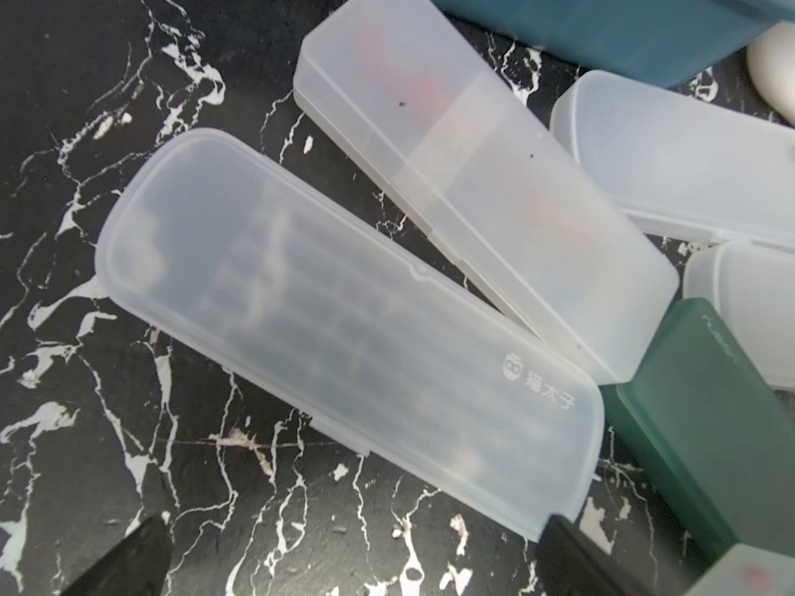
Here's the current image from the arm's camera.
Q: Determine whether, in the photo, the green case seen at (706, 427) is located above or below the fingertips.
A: above
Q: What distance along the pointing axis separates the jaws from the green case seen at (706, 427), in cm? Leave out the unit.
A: 7.7
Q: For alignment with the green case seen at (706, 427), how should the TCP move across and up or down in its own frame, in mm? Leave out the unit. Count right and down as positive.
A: 166, 36
